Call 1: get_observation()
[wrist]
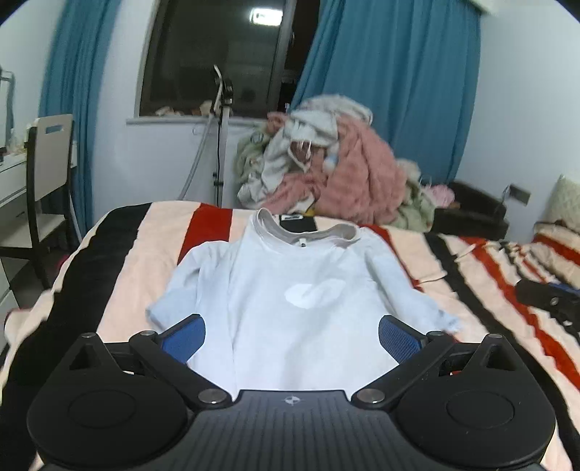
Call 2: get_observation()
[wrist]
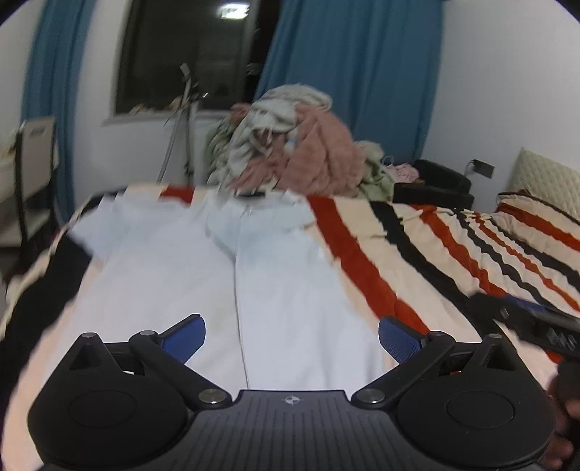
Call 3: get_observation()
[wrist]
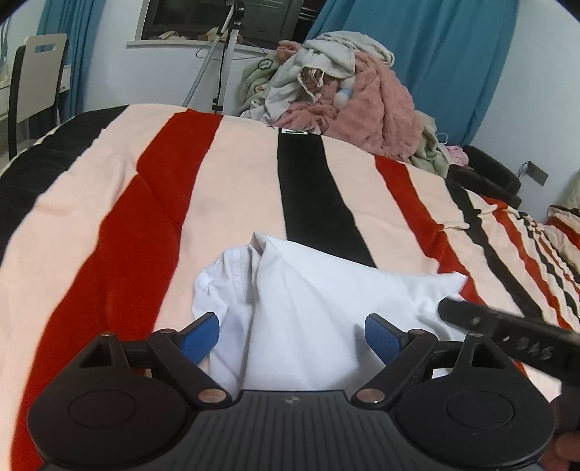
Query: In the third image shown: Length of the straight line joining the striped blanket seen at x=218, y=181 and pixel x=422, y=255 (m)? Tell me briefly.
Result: Approximately 0.25 m.
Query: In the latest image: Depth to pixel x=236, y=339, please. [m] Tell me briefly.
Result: Somewhere near 0.15 m.
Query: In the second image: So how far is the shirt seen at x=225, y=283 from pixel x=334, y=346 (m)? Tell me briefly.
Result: 0.19 m or so.
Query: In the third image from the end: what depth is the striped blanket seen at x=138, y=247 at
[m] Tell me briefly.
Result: 0.43 m.
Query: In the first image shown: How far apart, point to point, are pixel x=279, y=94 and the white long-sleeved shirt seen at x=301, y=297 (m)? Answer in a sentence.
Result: The distance is about 1.72 m.
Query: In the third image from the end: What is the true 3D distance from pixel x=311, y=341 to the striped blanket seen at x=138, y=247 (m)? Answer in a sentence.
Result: I get 0.34 m.
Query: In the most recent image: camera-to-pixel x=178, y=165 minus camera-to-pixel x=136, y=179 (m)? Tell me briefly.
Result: About 0.04 m further away.
